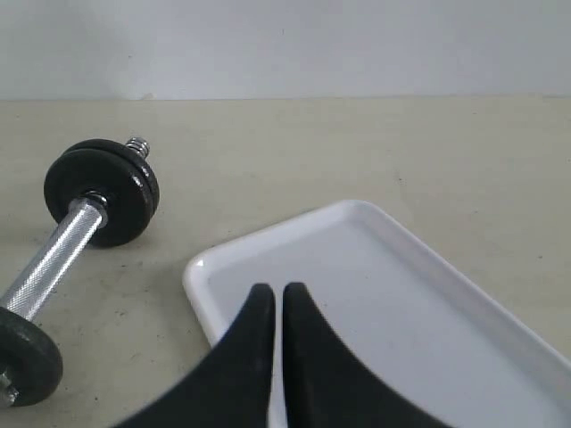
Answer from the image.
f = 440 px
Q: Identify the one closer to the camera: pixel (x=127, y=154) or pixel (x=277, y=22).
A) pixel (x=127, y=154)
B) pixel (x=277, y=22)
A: A
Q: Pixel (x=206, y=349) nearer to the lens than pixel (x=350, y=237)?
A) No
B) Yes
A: B
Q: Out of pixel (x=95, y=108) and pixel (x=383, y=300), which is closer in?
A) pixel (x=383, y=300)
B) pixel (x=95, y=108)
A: A
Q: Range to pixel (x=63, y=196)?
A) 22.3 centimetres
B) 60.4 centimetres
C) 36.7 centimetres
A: C
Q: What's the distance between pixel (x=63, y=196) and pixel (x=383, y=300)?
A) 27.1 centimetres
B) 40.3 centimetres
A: A
